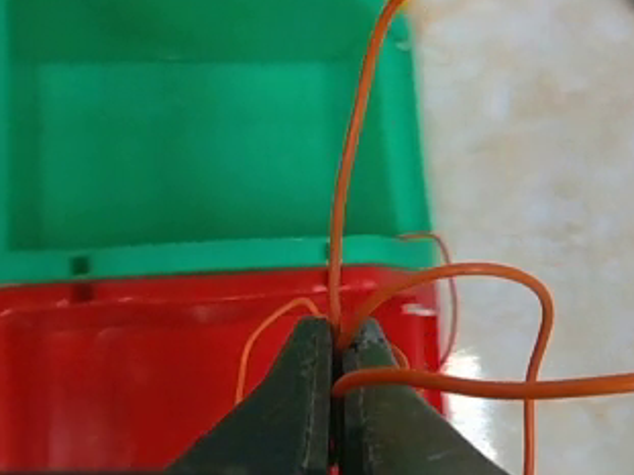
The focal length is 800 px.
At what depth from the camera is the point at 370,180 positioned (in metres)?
0.351

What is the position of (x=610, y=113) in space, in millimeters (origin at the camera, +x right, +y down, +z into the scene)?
(153, -65, 411)

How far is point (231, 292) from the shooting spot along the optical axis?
28.4 centimetres

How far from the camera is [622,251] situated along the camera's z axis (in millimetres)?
399

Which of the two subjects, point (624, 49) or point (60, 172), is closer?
point (60, 172)

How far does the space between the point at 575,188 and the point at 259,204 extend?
161 millimetres

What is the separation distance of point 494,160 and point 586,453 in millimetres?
149

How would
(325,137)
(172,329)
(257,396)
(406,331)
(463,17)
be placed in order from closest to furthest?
(257,396) < (406,331) < (172,329) < (325,137) < (463,17)

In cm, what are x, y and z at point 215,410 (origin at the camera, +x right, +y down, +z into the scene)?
(-4.5, 7.6, 35.1)

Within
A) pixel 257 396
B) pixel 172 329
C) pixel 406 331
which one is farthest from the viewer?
pixel 172 329

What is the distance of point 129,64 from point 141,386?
0.481ft

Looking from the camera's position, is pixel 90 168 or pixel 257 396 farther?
pixel 90 168

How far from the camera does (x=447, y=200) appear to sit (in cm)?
38.8

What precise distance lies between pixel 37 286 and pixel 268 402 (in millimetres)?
195

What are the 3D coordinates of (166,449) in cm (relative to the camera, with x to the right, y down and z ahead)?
(-6.5, 9.1, 34.4)

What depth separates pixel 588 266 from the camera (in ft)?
1.295

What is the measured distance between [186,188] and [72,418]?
11.2cm

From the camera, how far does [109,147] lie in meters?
0.362

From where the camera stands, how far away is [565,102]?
0.408 m

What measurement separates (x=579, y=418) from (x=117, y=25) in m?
0.277

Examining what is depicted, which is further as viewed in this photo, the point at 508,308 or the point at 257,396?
the point at 508,308

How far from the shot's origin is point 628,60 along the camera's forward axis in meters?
0.418

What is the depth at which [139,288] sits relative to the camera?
27.9 centimetres
